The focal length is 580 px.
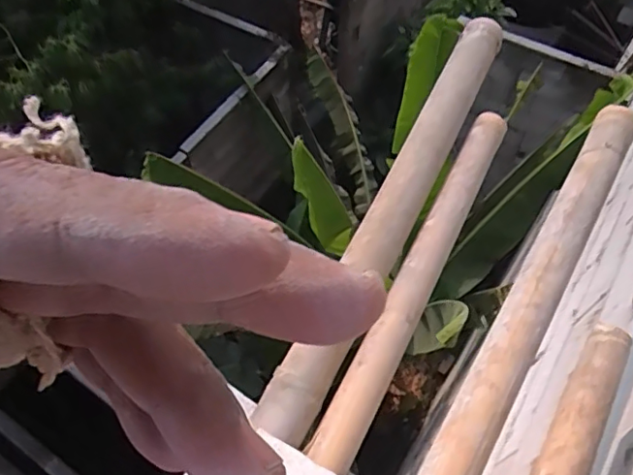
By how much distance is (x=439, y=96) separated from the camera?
835mm

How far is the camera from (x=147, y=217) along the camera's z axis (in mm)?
75

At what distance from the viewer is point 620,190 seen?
5.541ft

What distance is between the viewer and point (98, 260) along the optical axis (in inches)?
3.03

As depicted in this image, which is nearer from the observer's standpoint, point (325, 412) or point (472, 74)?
point (325, 412)

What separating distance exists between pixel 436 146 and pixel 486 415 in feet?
1.18

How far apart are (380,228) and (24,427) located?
1976mm

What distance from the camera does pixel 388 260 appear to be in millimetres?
720

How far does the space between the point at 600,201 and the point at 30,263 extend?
0.77m

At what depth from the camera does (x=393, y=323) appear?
2.296 feet

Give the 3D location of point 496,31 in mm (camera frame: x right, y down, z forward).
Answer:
(277, -317, 897)

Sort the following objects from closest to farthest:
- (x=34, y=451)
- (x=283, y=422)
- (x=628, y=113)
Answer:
1. (x=283, y=422)
2. (x=628, y=113)
3. (x=34, y=451)

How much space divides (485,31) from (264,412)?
0.64 m

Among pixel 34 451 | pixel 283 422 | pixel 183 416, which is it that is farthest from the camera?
pixel 34 451

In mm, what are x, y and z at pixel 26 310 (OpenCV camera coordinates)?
(-52, 13, 101)

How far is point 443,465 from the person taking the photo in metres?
0.60

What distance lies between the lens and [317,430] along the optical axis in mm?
640

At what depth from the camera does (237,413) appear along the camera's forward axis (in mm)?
110

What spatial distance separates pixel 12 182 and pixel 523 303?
68.0 centimetres

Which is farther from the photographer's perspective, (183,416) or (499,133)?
(499,133)

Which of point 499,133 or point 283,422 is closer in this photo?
point 283,422

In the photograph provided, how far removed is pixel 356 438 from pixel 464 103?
1.651 feet

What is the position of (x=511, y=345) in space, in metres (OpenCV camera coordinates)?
(0.220, 0.122, 0.658)
